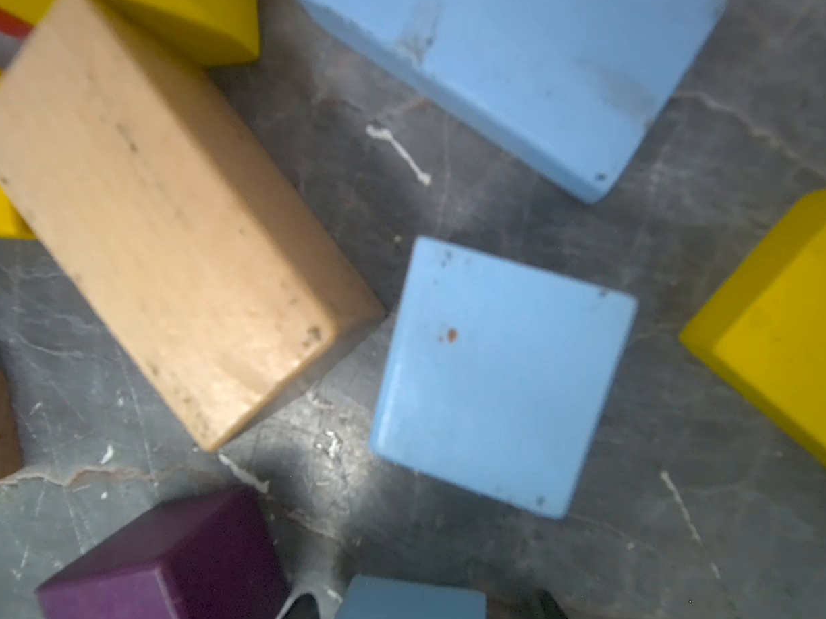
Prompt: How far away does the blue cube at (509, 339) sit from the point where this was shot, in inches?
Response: 2.4 inches, roughly.

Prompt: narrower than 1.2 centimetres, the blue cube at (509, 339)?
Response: no

